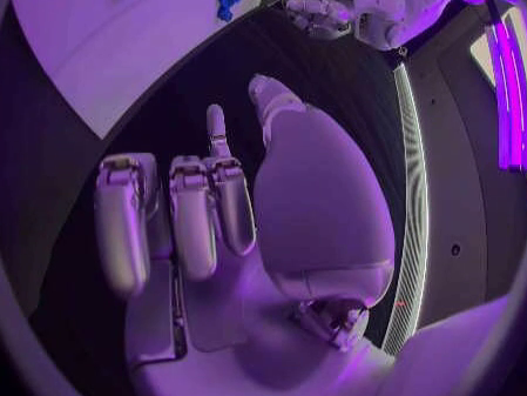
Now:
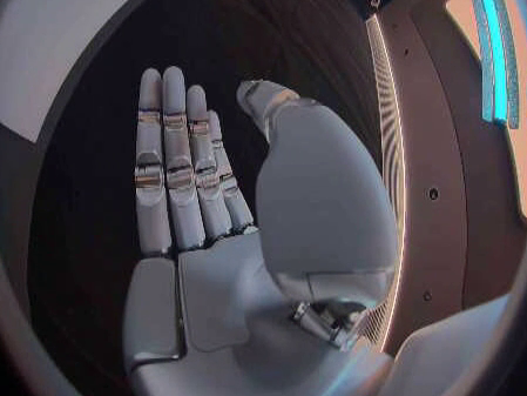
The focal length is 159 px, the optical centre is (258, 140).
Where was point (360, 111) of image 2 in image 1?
[386, 162]
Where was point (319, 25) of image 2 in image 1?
[349, 76]
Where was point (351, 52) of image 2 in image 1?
[379, 103]
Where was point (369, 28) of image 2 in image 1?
[396, 77]
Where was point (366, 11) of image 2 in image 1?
[394, 60]
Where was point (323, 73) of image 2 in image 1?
[351, 124]
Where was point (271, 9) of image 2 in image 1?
[305, 61]
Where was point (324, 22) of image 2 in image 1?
[354, 74]
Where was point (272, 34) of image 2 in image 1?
[305, 85]
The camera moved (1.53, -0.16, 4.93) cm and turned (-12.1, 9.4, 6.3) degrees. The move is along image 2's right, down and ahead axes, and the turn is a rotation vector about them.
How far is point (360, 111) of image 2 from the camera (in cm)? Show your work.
Match in image 1: (386, 162)
Lens distortion: too large to triangulate
Estimated depth ≈ 115.8 cm
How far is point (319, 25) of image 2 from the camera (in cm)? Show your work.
Match in image 1: (349, 76)
Lens distortion: too large to triangulate
Estimated depth ≈ 106.9 cm
